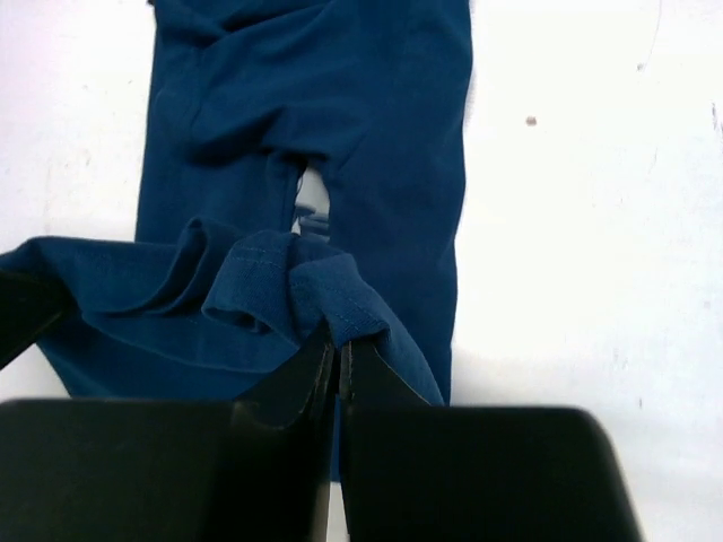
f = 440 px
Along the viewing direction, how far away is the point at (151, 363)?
195 mm

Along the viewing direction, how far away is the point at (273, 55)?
301 mm

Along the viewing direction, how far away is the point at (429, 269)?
265 mm

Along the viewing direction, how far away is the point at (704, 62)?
265 mm

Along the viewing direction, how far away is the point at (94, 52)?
334 mm

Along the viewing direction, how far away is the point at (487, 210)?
275 mm

